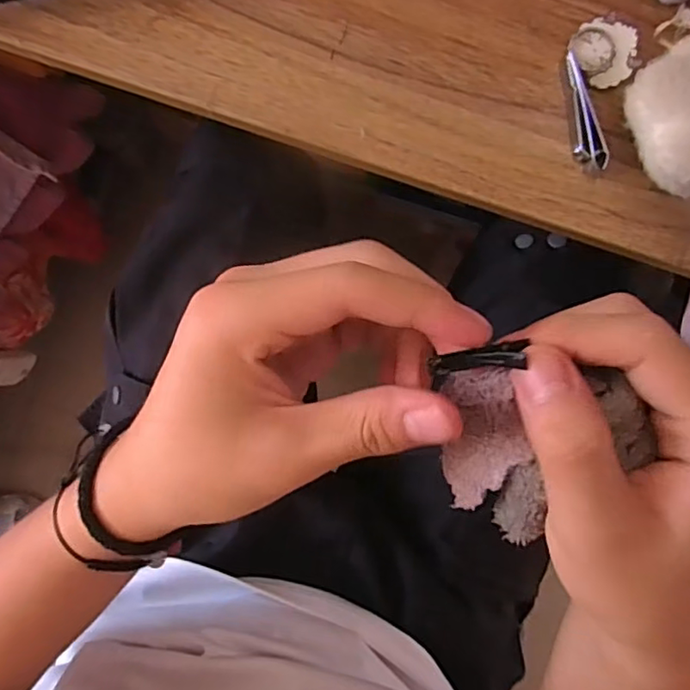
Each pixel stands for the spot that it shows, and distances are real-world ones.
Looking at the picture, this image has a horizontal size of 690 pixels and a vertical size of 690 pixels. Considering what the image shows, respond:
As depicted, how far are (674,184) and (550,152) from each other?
0.057 meters

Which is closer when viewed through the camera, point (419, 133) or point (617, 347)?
point (617, 347)

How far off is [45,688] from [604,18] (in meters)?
0.507

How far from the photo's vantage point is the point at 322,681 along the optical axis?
0.356m

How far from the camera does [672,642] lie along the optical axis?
0.195 meters

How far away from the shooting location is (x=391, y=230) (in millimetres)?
1000

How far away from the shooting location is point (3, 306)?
0.698m

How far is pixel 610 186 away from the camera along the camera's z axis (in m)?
0.280

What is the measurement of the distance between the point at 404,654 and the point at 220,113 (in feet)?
1.217

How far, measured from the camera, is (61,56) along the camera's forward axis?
0.272 m

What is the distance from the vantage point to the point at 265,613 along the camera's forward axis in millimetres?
397

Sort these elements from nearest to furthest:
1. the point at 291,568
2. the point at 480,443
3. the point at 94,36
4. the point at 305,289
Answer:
the point at 305,289 < the point at 480,443 < the point at 94,36 < the point at 291,568

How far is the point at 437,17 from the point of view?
28.2cm

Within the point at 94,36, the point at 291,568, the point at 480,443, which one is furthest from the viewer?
the point at 291,568

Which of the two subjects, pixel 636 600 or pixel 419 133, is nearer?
pixel 636 600

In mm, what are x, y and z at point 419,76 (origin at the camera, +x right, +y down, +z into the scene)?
(36, -131, 281)

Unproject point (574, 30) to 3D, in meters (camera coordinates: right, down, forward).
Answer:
(0.112, -0.153, 0.281)

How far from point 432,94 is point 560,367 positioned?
171mm

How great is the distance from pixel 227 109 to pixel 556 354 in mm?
194

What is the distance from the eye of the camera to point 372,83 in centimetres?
27.9

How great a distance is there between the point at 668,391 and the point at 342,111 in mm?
192

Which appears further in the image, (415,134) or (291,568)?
(291,568)

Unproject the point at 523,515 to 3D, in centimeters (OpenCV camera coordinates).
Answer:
(6.0, 5.7, 19.5)
